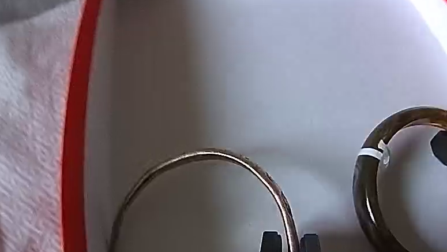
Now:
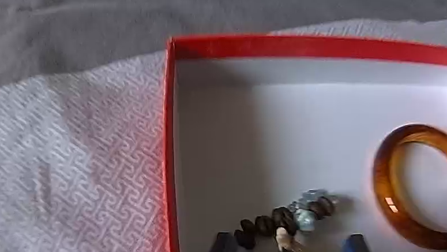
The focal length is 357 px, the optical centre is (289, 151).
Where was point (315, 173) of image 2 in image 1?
[241, 65]
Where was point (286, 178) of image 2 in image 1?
[210, 72]
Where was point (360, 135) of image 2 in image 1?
[291, 31]
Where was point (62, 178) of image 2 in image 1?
[1, 100]
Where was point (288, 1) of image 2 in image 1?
out of view
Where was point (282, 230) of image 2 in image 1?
moved
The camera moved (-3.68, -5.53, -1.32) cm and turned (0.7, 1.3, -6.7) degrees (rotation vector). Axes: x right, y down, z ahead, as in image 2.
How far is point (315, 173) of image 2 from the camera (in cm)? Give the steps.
Match in image 1: (241, 65)
Lens distortion: small
Without the rotation = (241, 65) rotated by (-0.7, -1.3, 6.7) degrees = (243, 64)
Disparity in y = 64 - 173 = -109 px
Pixels from centre = 64 - 151 = -87 px
Depth = (focal length * move down - pixels from centre * move ahead) / disparity = (357 * (-5.53) - (-87) * (-1.32)) / (-109) = (-1974.21 - 114.84) / (-109) = -2089.05 / (-109) = 19.2 cm
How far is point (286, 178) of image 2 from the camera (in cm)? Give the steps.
Match in image 1: (210, 72)
Lens distortion: small
Without the rotation = (210, 72) rotated by (-0.7, -1.3, 6.7) degrees = (211, 67)
Disparity in y = 67 - 178 = -111 px
Pixels from centre = 67 - 151 = -84 px
Depth = (focal length * move down - pixels from centre * move ahead) / disparity = (357 * (-5.53) - (-84) * (-1.32)) / (-111) = (-1974.21 - 110.88) / (-111) = -2085.09 / (-111) = 18.8 cm
